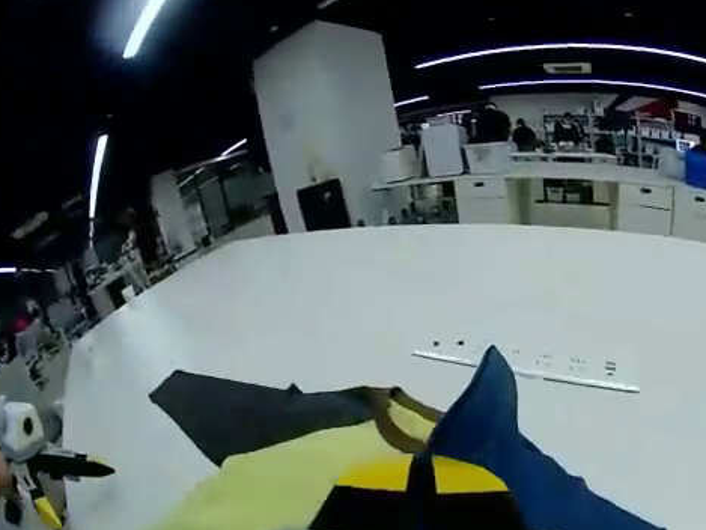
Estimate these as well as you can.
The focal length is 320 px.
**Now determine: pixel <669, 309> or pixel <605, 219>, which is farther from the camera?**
pixel <605, 219>

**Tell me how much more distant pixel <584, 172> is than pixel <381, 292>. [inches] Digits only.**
45.8

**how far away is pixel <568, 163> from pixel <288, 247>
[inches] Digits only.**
99.9

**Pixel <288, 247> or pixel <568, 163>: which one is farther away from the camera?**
pixel <568, 163>

